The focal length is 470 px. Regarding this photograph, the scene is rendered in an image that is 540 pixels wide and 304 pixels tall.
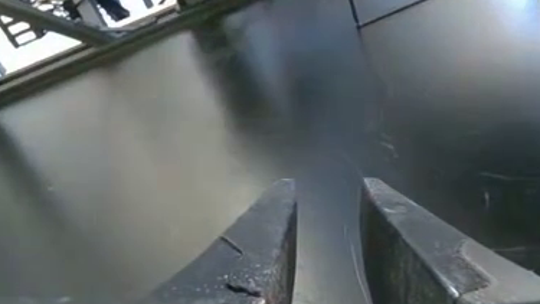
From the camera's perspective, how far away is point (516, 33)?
353 millimetres

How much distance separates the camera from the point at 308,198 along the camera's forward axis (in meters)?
0.293

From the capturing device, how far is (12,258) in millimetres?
359

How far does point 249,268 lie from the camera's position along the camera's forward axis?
66 millimetres

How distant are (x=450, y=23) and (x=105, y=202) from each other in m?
0.330

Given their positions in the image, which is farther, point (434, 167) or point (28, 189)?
point (28, 189)

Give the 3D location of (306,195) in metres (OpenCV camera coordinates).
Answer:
(0.023, 0.027, 0.295)

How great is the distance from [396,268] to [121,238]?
0.282m

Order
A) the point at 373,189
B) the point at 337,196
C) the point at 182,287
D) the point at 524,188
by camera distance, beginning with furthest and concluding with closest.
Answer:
the point at 337,196
the point at 524,188
the point at 373,189
the point at 182,287

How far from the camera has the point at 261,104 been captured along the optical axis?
410mm

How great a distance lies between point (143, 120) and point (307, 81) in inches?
6.84

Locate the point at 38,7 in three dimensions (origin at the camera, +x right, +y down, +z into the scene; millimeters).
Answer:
(-313, -195, 633)

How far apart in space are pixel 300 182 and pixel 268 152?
4.9cm

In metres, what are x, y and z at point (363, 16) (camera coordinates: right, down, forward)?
(0.099, -0.143, 0.480)

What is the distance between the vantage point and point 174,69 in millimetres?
553

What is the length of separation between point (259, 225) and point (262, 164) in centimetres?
25.8

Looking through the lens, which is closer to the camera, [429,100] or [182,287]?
[182,287]

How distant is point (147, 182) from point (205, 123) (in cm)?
7.7

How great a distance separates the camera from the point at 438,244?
2.85 inches

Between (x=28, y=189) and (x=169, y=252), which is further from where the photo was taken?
(x=28, y=189)

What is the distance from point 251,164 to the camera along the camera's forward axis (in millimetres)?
344

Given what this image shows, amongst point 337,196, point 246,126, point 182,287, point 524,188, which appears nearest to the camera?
point 182,287

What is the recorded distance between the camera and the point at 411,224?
8.0cm
